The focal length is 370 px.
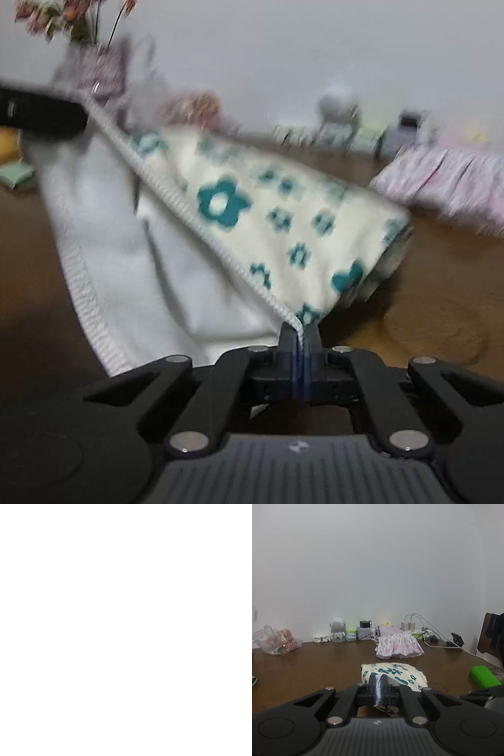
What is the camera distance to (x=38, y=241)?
366mm

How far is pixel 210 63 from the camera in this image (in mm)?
834

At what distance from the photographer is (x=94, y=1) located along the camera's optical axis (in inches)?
28.74

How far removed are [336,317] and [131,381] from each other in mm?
206

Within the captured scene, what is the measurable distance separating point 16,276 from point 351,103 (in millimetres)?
647

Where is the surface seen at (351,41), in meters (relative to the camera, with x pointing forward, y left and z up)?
(0.672, -0.195, 0.437)

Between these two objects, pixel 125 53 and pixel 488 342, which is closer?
pixel 488 342

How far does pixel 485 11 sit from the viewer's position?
0.518 meters

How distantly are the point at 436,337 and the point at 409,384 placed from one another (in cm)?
19.0

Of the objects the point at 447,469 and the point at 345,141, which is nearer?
the point at 447,469

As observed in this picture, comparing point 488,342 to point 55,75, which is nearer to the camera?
point 488,342

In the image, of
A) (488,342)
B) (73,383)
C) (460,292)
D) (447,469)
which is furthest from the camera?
(460,292)

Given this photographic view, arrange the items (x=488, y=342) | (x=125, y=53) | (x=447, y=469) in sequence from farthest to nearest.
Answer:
(x=125, y=53) > (x=488, y=342) > (x=447, y=469)

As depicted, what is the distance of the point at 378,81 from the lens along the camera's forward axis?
2.242ft

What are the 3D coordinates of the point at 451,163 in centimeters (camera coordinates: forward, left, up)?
(46.1, -27.4, 12.5)

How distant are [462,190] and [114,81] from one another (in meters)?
0.892

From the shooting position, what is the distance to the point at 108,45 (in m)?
0.935

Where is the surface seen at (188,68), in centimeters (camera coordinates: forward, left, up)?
(86.2, 17.2, 45.9)

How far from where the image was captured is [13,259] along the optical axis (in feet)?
1.081

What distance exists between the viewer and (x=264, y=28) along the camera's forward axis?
2.434 feet

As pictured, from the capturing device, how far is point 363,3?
626 millimetres

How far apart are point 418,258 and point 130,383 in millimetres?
338

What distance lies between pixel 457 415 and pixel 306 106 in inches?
31.41
